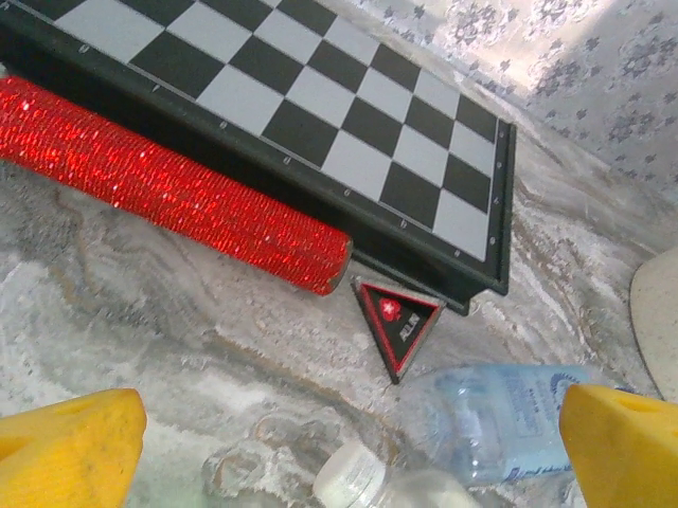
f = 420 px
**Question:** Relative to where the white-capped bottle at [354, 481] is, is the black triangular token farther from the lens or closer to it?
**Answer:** farther

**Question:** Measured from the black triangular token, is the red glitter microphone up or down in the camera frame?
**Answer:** up

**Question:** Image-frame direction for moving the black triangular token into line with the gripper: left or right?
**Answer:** left

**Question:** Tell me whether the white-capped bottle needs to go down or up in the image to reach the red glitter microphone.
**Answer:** up

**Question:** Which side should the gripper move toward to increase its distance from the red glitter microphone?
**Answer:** right

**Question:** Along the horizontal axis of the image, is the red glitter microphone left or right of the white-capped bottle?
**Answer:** left

